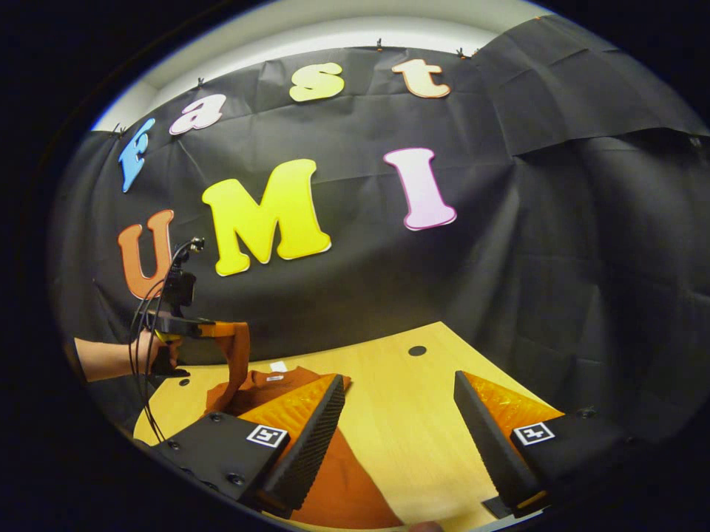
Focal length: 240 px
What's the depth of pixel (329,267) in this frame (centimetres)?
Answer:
68.9
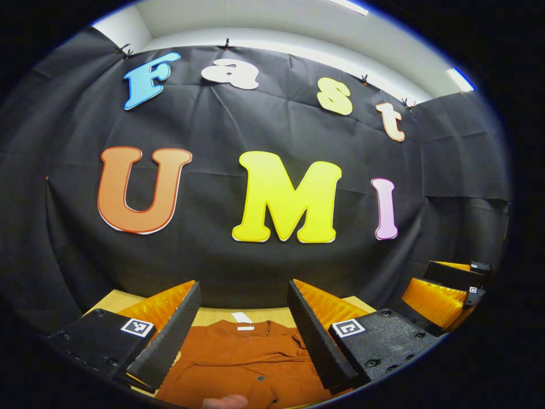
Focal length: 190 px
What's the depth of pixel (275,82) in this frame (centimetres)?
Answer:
63.5
